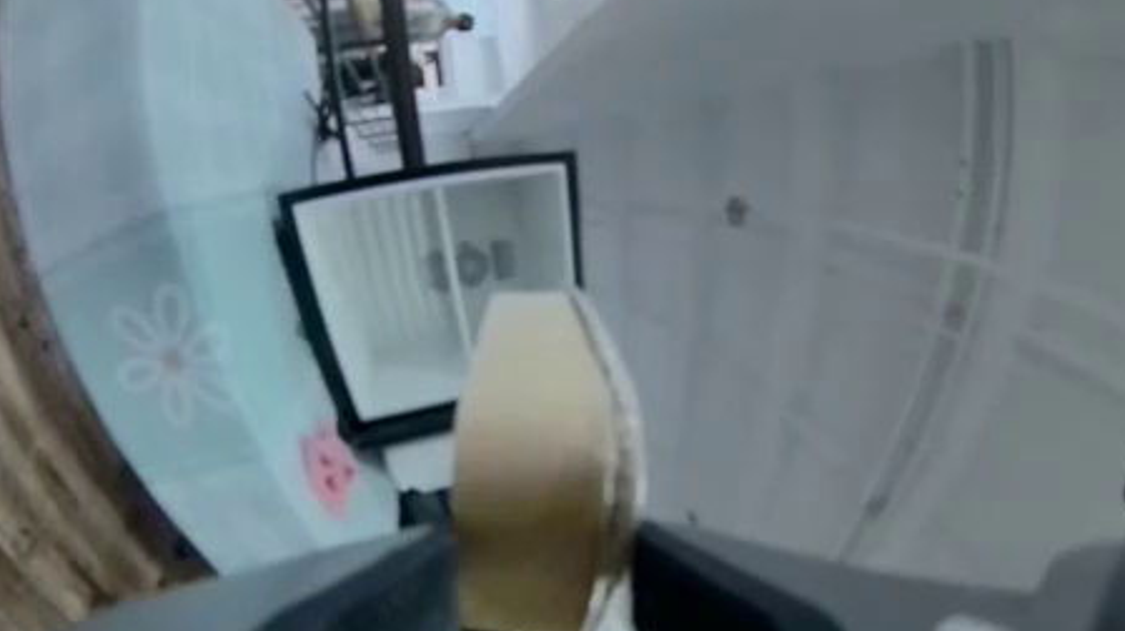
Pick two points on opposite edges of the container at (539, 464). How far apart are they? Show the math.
Real size: about 4.9 cm
Edge pixels: (455, 460), (646, 468)
Size in pixels = sqrt((646 - 455)^2 + (468 - 460)^2) = 191 px
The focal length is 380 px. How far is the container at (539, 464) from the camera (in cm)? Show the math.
Distance = focal length * real size / size in pixels = 380 * 4.9 / 191 = 9.7 cm
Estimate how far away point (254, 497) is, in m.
0.369
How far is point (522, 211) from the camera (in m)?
0.766
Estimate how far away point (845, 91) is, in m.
1.598
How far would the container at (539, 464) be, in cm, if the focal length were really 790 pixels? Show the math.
Distance = focal length * real size / size in pixels = 790 * 4.9 / 191 = 20.3 cm
